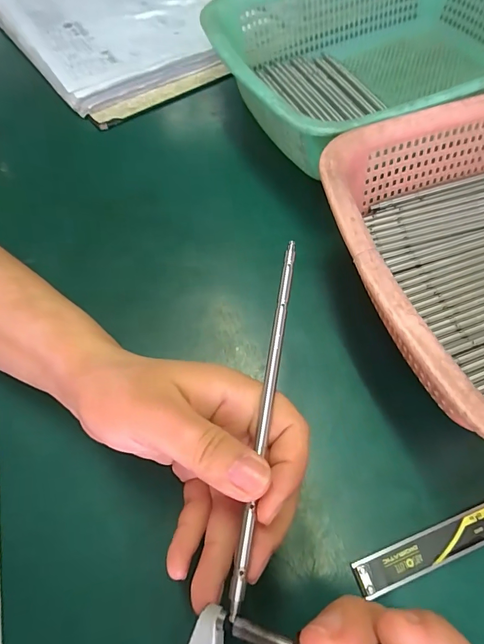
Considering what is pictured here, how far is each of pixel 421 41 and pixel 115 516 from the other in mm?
524

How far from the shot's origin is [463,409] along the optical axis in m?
0.16

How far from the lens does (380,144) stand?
253mm

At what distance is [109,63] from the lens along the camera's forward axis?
411 mm

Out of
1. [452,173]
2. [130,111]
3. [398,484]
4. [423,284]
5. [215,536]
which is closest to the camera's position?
[215,536]

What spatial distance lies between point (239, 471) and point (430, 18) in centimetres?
50.9

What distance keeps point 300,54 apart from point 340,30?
0.172ft

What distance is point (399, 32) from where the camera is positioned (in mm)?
418

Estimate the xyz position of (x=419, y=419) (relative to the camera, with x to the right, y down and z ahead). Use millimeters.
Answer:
(108, 59, 228)

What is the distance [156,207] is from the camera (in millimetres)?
339

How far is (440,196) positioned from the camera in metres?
0.29

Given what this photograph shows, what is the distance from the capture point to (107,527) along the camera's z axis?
229 millimetres

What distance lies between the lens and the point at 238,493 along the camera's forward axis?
0.503 ft

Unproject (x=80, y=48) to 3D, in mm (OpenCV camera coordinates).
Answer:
(-164, -284, 420)

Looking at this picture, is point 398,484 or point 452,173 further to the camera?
point 452,173

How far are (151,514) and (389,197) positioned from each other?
27.0cm

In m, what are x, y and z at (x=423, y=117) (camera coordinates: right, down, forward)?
(0.125, -0.140, 0.255)

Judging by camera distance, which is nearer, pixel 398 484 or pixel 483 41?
pixel 398 484

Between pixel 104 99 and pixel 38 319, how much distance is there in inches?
11.09

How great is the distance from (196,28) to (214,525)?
49.6cm

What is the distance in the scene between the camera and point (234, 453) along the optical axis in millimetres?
158

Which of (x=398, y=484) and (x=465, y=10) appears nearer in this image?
(x=398, y=484)

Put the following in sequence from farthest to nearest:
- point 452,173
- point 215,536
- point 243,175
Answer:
point 243,175 → point 452,173 → point 215,536
